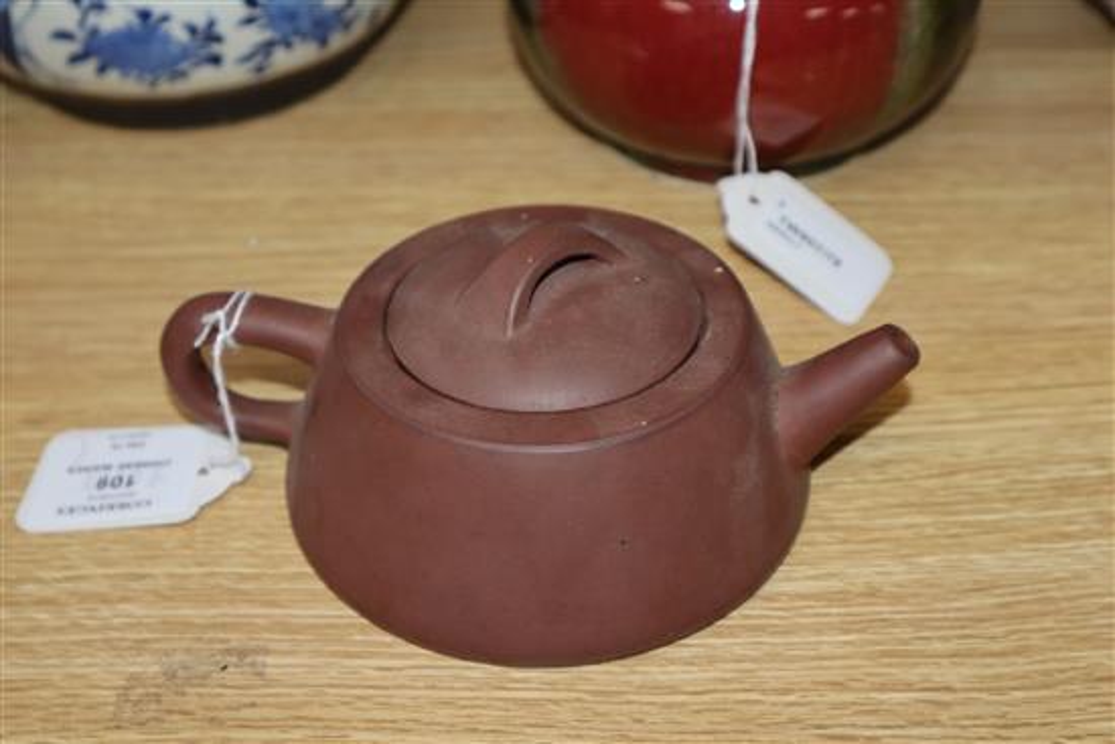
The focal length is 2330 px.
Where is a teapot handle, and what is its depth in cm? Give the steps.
Position in the image: (250, 331)
Edge pixels: (169, 382), (329, 331)
Size in the image = √((329 − 169)² + (382 − 331)²) = 168 px
Actual size ≈ 3.9 cm
Distance from the camera = focal length × actual size ÷ size in the image = 2330 × 3.9 ÷ 168 = 54.1 cm
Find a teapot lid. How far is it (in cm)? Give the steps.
Position in the image: (544, 317)
Edge pixels: (386, 325), (702, 305)
Size in the image = √((702 − 386)² + (325 − 305)²) = 317 px
Actual size ≈ 6.7 cm
Distance from the camera = focal length × actual size ÷ size in the image = 2330 × 6.7 ÷ 317 = 49.2 cm
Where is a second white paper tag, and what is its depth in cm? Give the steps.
Position in the image: (803, 242)
Edge pixels: (722, 179), (874, 296)
Size in the image = √((874 − 722)² + (296 − 179)²) = 192 px
Actual size ≈ 4.9 cm
Distance from the camera = focal length × actual size ÷ size in the image = 2330 × 4.9 ÷ 192 = 59.5 cm
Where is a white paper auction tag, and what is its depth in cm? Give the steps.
Position in the image: (126, 477)
Edge pixels: (23, 497), (246, 459)
Size in the image = √((246 − 23)² + (497 − 459)²) = 226 px
Actual size ≈ 5.4 cm
Distance from the camera = focal length × actual size ÷ size in the image = 2330 × 5.4 ÷ 226 = 55.7 cm
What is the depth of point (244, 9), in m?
0.64
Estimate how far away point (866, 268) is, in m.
0.61
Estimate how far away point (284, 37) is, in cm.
65.2
